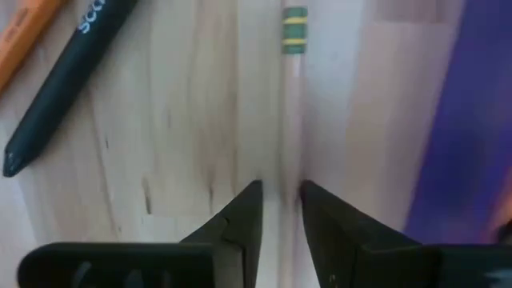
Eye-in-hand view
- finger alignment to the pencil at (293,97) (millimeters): 3 right / 38 up
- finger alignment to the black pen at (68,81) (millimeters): 74 left / 46 up
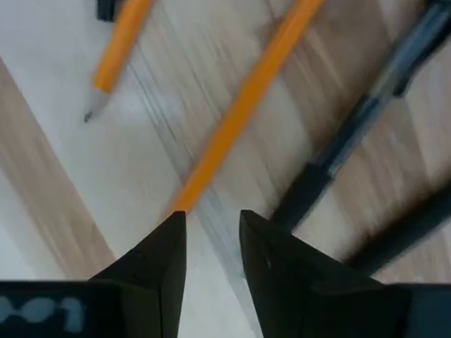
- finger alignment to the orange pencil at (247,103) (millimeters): 12 right / 41 up
